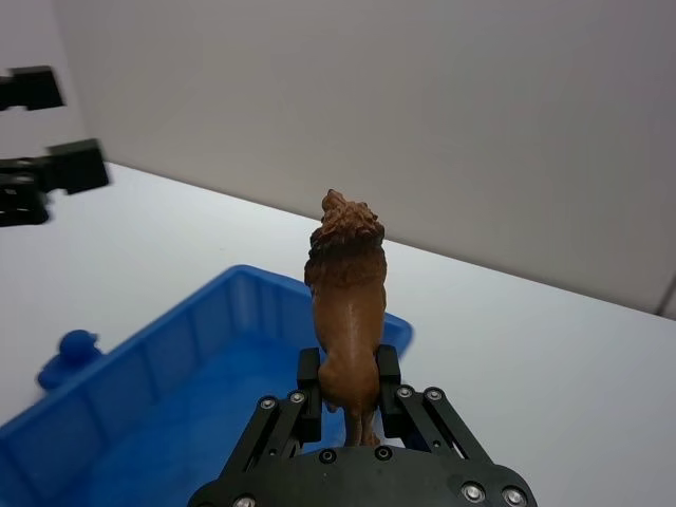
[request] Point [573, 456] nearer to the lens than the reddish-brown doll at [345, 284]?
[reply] no
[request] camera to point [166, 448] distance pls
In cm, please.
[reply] 31 cm
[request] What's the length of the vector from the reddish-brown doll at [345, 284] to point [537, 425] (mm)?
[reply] 268 mm
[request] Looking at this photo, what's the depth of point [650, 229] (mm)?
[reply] 427 mm
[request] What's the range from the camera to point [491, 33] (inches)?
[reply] 16 in
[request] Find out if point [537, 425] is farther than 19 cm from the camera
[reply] yes
